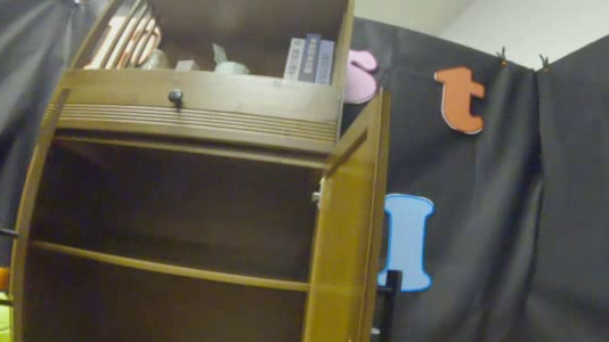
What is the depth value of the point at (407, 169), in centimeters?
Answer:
Its depth is about 105.6 cm.
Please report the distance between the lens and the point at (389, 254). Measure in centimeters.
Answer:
97.1 cm or so.
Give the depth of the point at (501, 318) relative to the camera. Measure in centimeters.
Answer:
It's about 90.2 cm away.
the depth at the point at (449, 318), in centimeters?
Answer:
It's about 90.8 cm away.
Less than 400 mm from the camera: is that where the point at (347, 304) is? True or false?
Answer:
true
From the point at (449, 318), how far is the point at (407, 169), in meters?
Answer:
~0.519 m
